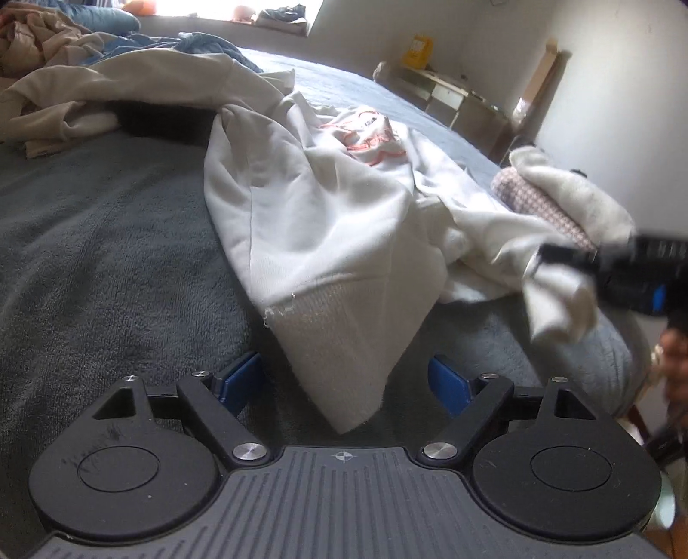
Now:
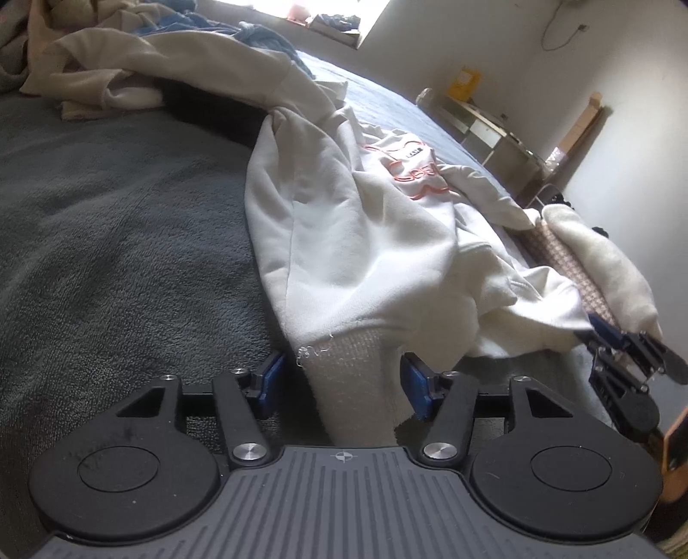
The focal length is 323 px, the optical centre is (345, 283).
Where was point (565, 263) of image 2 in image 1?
[540, 205]
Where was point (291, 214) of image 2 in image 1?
[248, 198]
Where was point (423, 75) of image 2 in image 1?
[375, 49]
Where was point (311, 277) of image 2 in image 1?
[267, 247]
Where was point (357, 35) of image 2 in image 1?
[304, 23]
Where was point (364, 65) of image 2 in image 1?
[315, 51]
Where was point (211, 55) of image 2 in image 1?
[155, 69]
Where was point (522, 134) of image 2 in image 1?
[484, 91]
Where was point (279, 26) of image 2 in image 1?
[224, 28]
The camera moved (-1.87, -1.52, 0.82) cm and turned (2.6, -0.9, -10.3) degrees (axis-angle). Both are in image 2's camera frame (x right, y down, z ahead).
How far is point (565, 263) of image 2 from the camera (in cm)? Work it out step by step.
Match in image 1: (540, 205)
Lens distortion: too large to triangulate
Depth ~ 44.7 cm
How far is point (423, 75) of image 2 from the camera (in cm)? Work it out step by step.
Match in image 1: (375, 49)
Lens distortion: too large to triangulate
Depth ~ 187.3 cm
